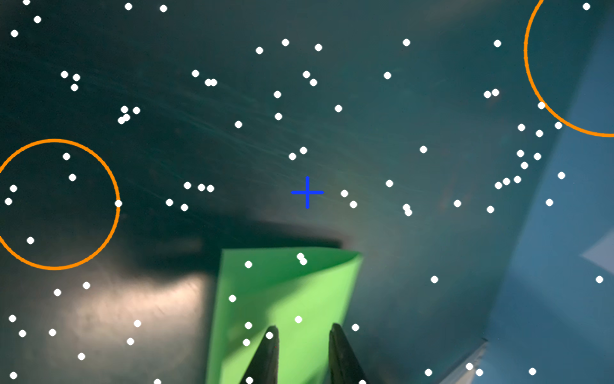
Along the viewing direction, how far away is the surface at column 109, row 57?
About 7.1 centimeters

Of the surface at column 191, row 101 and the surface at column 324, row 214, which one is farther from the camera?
The surface at column 324, row 214

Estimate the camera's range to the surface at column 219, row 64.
About 8.7 centimeters

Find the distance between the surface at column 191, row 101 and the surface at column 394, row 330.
About 27.4 centimeters

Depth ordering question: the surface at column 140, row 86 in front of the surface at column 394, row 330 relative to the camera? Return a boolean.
True

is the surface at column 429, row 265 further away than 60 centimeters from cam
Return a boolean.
False

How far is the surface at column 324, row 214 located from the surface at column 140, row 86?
About 10.6 centimeters

